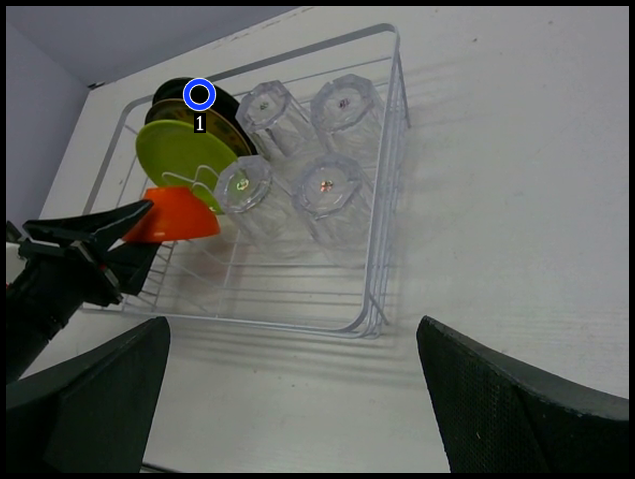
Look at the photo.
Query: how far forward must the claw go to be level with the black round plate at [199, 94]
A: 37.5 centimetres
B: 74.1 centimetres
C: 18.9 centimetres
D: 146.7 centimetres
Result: A
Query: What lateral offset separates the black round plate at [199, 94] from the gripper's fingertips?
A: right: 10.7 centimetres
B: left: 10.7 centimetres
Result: B
